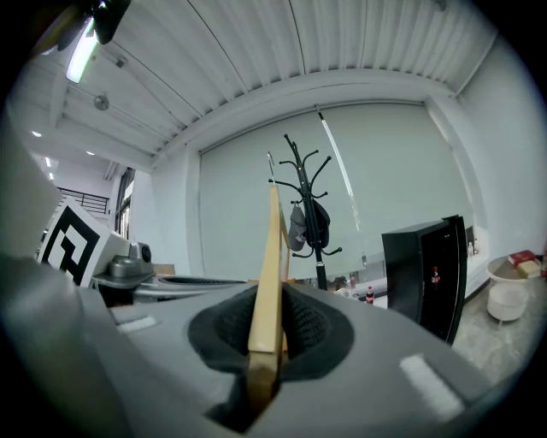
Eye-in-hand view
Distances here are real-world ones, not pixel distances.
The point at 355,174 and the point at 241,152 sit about 131 centimetres from each other.
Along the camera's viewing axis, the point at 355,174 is 106 centimetres out.
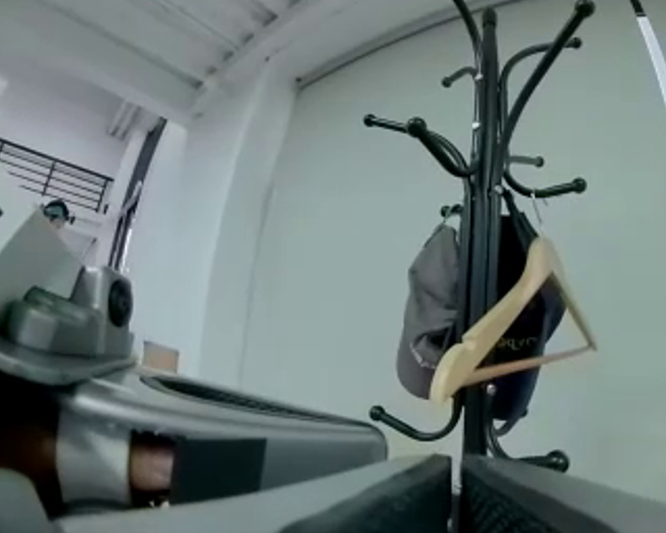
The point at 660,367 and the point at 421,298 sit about 59 centimetres from each other.
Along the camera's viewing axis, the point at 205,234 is 168 centimetres out.
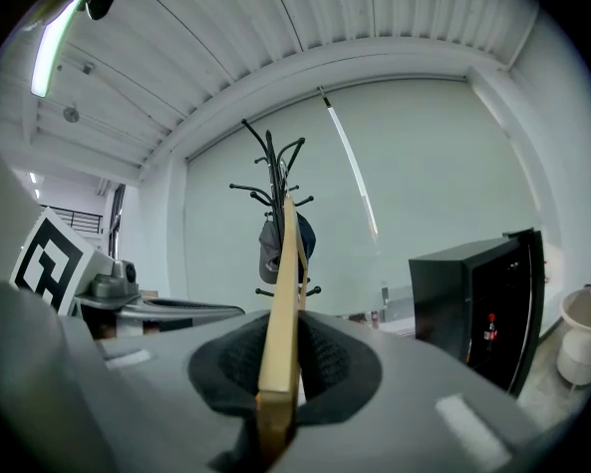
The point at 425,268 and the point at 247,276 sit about 108 centimetres from each other.
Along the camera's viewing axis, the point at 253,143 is 123 centimetres out.
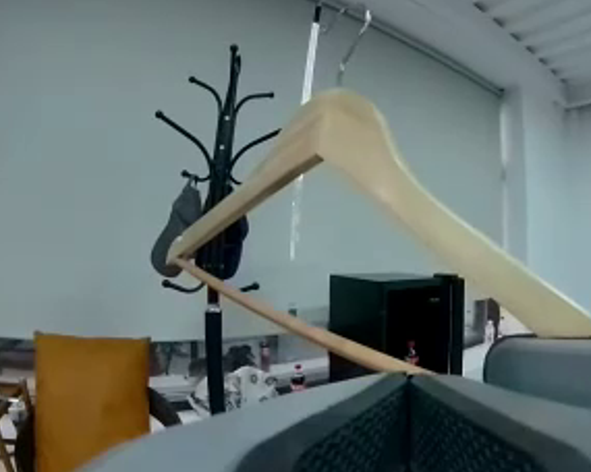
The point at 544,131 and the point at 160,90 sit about 293 centimetres from each other.
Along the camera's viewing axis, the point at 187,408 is 139 centimetres out.
